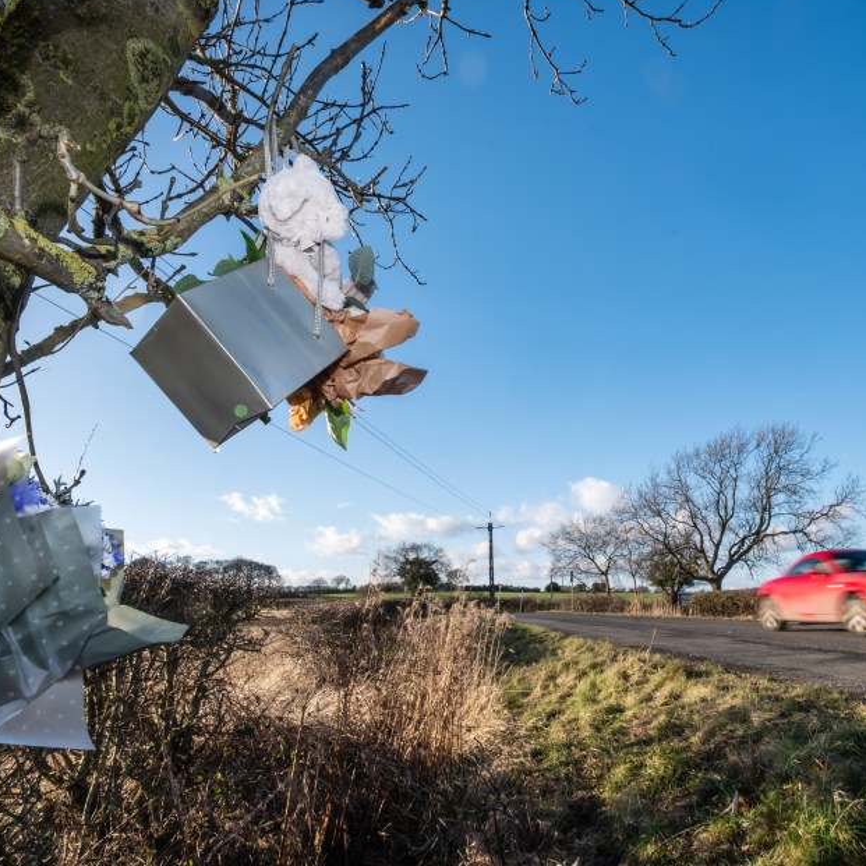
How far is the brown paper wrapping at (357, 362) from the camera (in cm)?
109.6
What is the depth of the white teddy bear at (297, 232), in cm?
104.7
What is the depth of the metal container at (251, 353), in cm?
100.9
